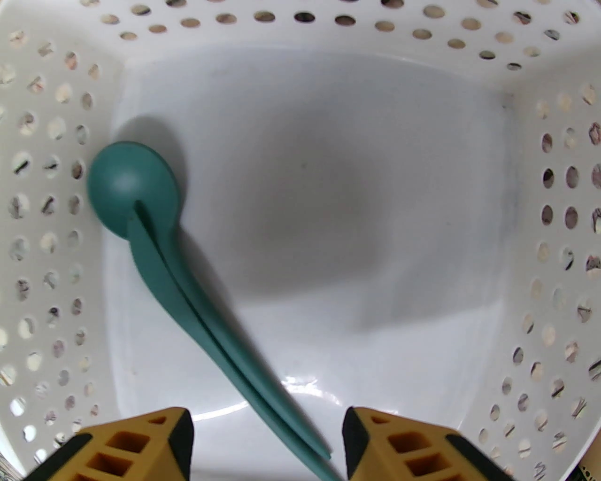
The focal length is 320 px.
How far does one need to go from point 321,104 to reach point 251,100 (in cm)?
2.8

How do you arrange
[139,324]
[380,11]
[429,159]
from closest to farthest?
1. [380,11]
2. [429,159]
3. [139,324]

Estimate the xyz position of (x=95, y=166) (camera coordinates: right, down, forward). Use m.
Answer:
(-0.072, -0.031, 0.111)

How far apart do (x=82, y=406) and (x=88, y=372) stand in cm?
1.9

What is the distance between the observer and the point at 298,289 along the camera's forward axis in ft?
0.405

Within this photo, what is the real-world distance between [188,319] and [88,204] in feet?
0.215

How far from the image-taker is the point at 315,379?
12.7 centimetres

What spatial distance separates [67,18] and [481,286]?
7.78 inches

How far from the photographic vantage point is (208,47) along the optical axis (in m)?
0.111

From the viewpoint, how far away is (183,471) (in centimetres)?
6.9

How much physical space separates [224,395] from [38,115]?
0.463 ft

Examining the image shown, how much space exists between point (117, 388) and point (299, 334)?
105mm

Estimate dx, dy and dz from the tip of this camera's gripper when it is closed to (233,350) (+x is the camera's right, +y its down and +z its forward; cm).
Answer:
(-1.8, -0.5, 3.5)

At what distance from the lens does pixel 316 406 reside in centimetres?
12.9

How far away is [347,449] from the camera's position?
0.264ft

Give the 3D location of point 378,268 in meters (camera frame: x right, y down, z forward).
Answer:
(0.042, 0.010, 0.118)

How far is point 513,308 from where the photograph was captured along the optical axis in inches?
4.24

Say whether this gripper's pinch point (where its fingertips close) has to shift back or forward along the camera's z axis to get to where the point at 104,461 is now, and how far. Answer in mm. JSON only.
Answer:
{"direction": "back", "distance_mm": 37}

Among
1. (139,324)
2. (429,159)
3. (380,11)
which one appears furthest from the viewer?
(139,324)

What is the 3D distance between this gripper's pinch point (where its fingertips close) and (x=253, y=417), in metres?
0.057

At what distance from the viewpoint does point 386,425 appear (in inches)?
2.74

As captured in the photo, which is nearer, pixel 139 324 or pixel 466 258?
pixel 466 258

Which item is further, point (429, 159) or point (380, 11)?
point (429, 159)

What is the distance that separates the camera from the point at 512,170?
0.104 metres

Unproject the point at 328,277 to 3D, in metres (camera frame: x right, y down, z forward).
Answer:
(0.022, 0.013, 0.121)

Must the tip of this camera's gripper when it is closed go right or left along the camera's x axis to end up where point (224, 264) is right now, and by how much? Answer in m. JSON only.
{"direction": "left", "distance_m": 0.021}

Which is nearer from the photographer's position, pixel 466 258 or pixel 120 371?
pixel 466 258
